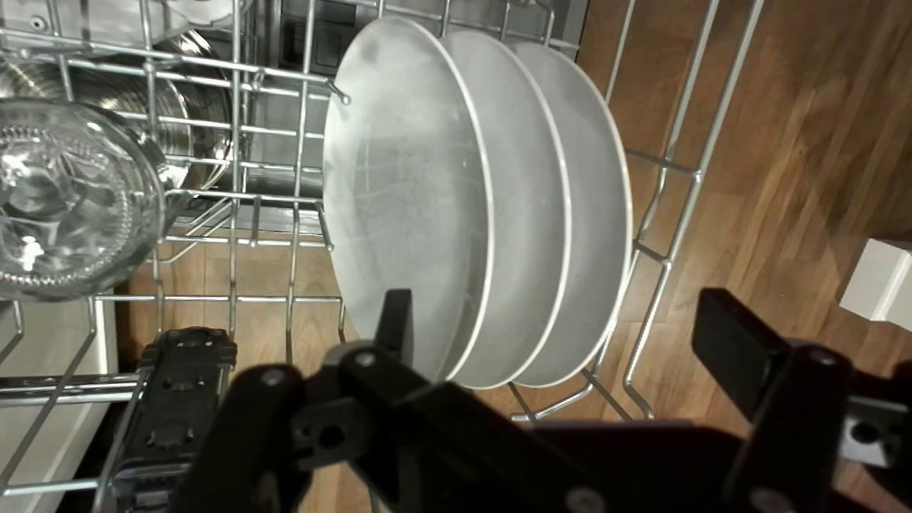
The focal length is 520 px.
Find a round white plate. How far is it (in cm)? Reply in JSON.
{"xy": [590, 140], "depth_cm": 24.4}
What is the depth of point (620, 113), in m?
1.083
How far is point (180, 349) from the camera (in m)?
0.365
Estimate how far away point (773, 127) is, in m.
1.186
